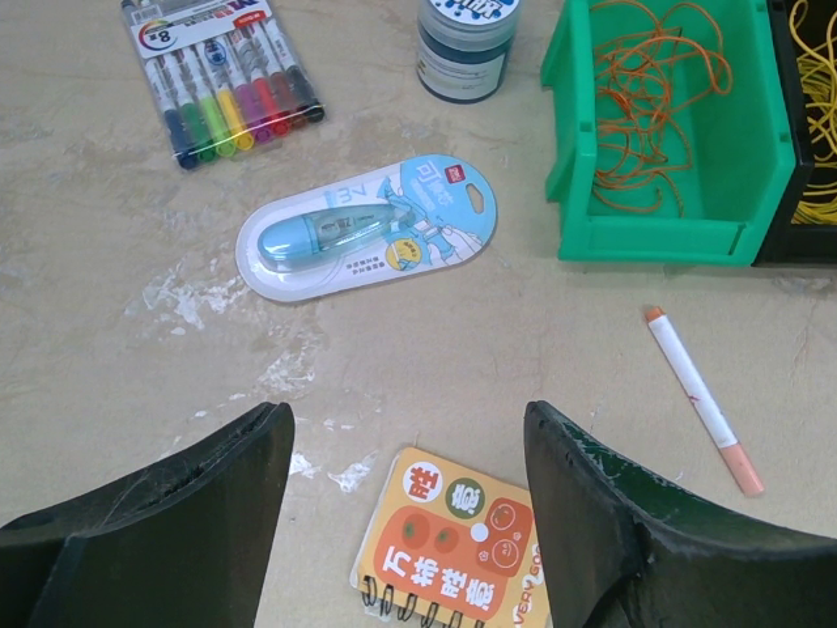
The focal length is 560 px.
### Is the green bin at pixel x=738, y=123 on the right-hand or left-hand side of the correction-tape pack at pixel x=394, y=223 in this picture?
right

### Which way along the image's horizontal axis does the correction-tape pack at pixel x=394, y=223 need to go to meet the marker pack at pixel x=229, y=84? Reply with left or right.
left

### left or right: which way does the orange spiral notebook go to reach the marker pack at pixel x=229, y=84?
left

### Someone wants to drag the marker pack at pixel x=229, y=84 to the small jar. Do they drag it right or left in the picture?
right

